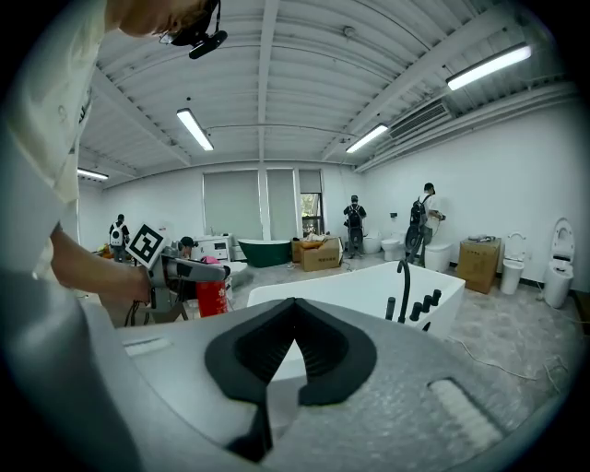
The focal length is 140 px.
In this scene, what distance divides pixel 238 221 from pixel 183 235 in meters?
1.500

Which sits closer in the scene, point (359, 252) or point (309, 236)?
point (309, 236)

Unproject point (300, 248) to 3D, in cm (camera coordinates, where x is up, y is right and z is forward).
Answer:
(-29.8, 6.2, 294.0)

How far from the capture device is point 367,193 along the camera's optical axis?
3904 millimetres

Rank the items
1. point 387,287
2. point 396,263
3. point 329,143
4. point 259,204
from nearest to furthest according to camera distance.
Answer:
point 387,287 < point 396,263 < point 329,143 < point 259,204

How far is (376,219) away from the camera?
3.705 m

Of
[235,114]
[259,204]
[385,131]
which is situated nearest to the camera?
[235,114]

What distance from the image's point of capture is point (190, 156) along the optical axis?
102.49 inches

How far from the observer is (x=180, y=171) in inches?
112.19

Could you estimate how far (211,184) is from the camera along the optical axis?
3.157 meters

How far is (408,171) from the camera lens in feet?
8.181

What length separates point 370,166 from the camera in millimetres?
3276

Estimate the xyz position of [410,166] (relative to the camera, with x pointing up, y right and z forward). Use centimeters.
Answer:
(150.5, 251.0, 241.3)

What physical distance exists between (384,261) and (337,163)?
9.615 ft

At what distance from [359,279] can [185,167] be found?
4198 millimetres

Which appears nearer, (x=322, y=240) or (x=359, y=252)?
(x=322, y=240)

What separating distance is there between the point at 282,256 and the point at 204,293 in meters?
2.937

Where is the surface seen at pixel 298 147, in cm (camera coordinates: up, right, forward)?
(205.9, 2.6, 302.2)

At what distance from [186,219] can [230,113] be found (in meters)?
2.706

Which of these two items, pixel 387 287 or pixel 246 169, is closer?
pixel 387 287

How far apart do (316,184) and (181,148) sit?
3.460 meters

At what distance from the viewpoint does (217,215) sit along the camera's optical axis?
3.255 meters

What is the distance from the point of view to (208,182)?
10.286 feet
